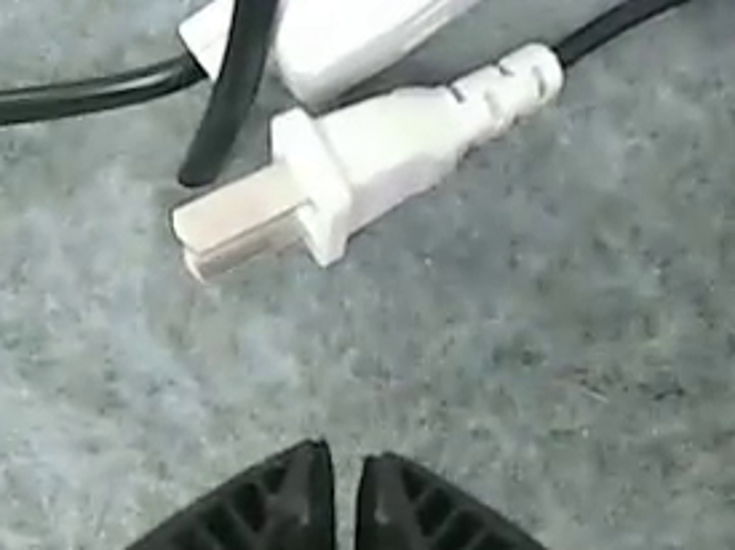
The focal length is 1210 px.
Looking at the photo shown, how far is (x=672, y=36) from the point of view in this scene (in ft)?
0.536

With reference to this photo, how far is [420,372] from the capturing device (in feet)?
0.532

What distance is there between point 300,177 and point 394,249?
0.025m

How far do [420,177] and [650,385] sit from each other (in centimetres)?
4.3

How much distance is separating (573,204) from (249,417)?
5.2 cm

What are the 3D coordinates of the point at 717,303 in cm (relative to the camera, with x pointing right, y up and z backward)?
(4.7, -0.4, -16.2)

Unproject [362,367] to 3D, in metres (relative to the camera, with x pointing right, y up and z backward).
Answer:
(-0.001, -0.012, -0.162)

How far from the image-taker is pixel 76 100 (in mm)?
160

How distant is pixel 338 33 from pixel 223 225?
26mm

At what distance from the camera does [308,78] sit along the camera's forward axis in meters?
0.140

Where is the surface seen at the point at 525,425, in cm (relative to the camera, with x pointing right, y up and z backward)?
(2.1, -2.0, -16.2)

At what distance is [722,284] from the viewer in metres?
0.162

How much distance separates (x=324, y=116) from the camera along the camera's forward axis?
145 mm

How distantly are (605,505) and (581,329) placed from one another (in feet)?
0.078

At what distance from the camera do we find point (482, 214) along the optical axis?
0.534ft

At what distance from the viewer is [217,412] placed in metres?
0.162

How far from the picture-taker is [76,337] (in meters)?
0.163
